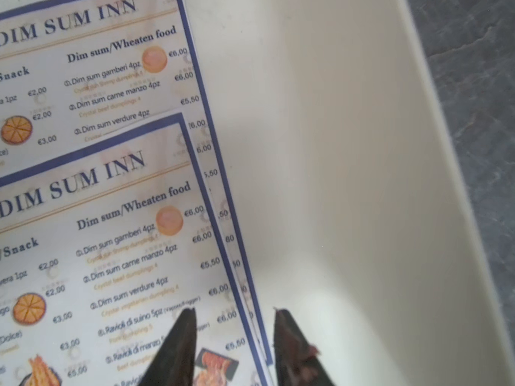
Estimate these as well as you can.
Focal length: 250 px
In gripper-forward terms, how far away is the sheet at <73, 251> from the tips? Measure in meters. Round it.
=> approx. 0.03 meters
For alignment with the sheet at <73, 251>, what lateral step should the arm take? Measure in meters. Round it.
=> left by 0.08 meters
